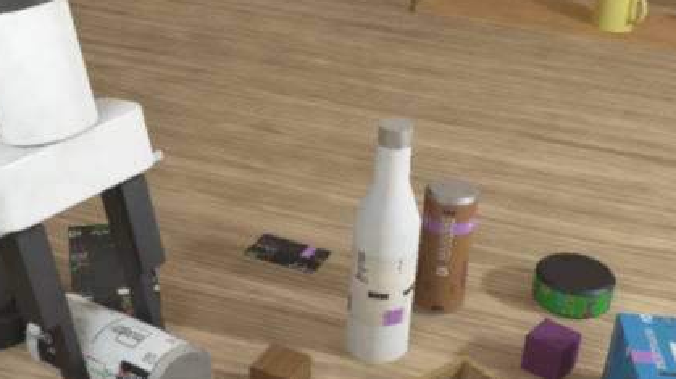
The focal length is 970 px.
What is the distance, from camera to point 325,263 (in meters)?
1.07

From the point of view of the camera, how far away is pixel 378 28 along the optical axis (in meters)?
1.84

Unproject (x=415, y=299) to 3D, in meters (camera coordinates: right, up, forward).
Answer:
(0.080, -0.114, 1.000)

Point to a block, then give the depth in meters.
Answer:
[550, 350], 0.888 meters

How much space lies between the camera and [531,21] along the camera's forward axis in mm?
1919

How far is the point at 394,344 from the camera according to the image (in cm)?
91.0

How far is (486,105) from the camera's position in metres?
1.52

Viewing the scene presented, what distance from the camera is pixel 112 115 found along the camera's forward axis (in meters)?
0.57

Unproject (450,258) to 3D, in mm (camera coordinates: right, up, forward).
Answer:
(112, -69, 957)

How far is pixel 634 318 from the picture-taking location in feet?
2.82

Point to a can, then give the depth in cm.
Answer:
(133,363), 57.7 cm

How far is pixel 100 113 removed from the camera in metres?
0.58
